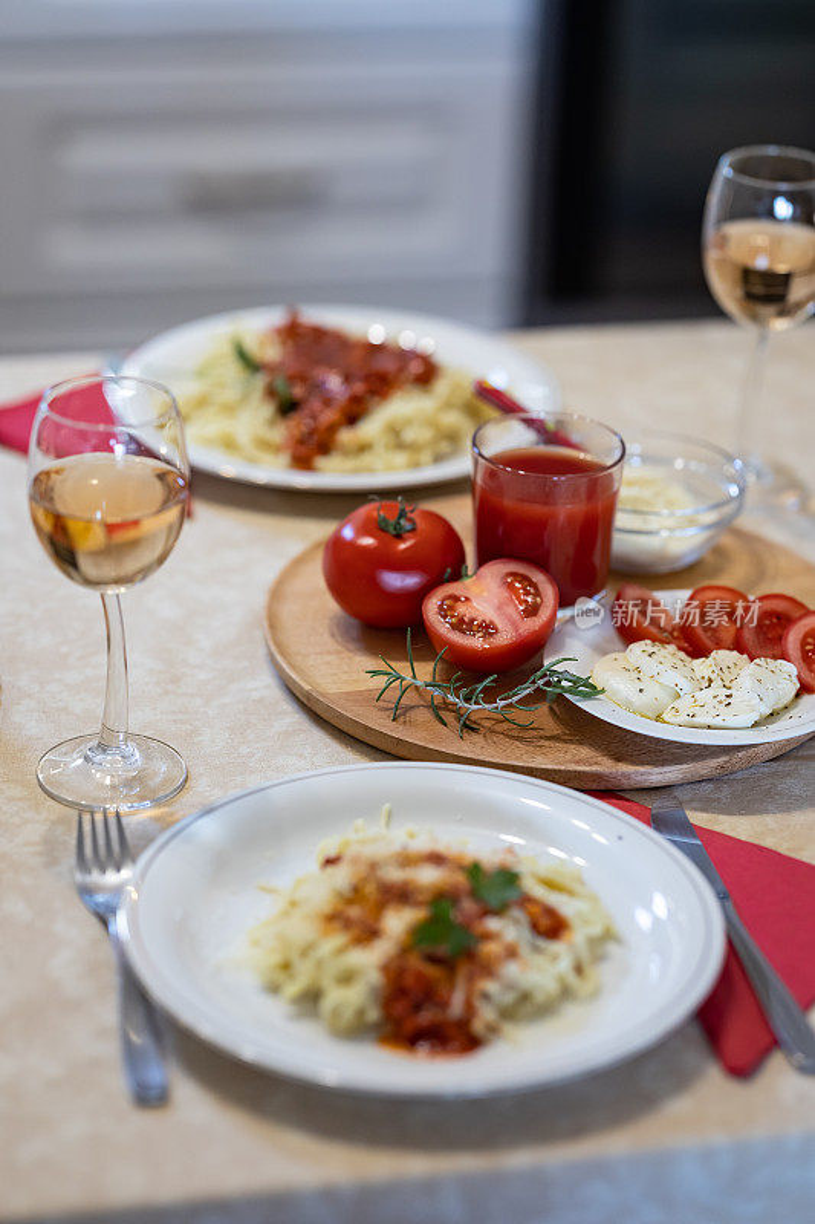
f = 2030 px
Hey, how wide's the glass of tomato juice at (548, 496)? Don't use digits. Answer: Seventy-eight millimetres.
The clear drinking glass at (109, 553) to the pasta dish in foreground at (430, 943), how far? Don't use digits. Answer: Two hundred twenty-four millimetres.
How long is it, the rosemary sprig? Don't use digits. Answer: One hundred twelve millimetres.
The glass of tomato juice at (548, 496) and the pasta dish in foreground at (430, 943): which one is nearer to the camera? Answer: The pasta dish in foreground.
